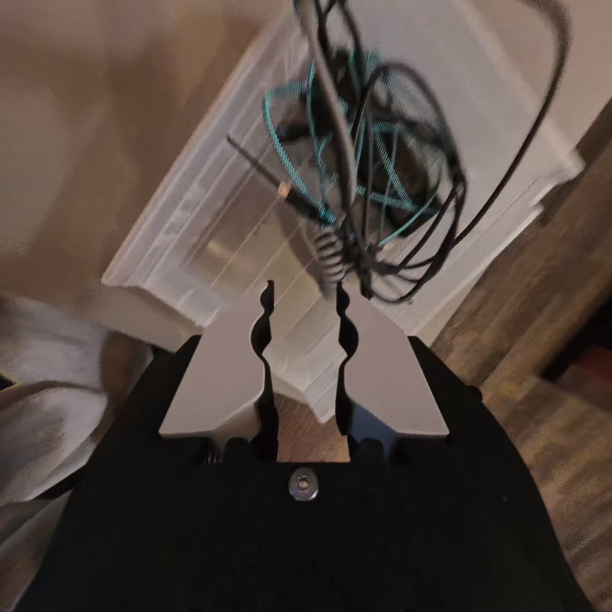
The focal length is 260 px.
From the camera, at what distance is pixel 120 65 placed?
226mm

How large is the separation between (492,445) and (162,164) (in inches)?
12.46

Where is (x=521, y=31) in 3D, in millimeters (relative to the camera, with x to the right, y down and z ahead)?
(199, -254, 237)

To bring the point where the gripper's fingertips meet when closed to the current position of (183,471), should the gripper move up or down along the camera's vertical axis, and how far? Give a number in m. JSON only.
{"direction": "down", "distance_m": 0.049}

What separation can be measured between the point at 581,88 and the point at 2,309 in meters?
0.69

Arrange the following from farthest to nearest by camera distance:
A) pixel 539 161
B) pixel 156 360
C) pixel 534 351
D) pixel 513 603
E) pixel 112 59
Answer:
1. pixel 534 351
2. pixel 156 360
3. pixel 112 59
4. pixel 539 161
5. pixel 513 603

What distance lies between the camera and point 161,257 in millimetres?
228

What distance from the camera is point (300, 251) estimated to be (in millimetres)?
286

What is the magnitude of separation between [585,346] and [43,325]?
1.83m

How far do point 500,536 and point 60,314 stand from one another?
19.82 inches

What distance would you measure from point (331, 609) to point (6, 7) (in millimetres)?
416

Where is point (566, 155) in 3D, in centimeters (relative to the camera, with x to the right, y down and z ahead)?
(17.9, -10.4, 17.7)

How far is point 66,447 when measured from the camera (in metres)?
0.37

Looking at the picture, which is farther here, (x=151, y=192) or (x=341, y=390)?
(x=151, y=192)

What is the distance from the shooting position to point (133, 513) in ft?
0.15

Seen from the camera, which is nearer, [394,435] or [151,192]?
[394,435]

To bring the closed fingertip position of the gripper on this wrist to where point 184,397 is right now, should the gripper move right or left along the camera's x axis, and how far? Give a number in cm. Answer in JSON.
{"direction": "left", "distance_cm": 3.4}

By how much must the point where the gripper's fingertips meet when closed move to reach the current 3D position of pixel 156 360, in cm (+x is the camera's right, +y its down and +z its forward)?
(-19.9, 8.6, 18.9)

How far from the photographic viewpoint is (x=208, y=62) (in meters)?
0.23

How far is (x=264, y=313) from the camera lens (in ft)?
0.34

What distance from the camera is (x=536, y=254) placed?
1051 millimetres

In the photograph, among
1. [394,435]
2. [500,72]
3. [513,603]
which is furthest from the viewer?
[500,72]

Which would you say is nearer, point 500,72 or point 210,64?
point 500,72

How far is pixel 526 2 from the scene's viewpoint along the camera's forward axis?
23.1 centimetres

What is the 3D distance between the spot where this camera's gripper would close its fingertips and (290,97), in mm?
187

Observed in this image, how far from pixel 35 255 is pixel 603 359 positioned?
181.0cm

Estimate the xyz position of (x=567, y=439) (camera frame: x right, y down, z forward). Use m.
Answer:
(1.428, 0.729, 1.403)
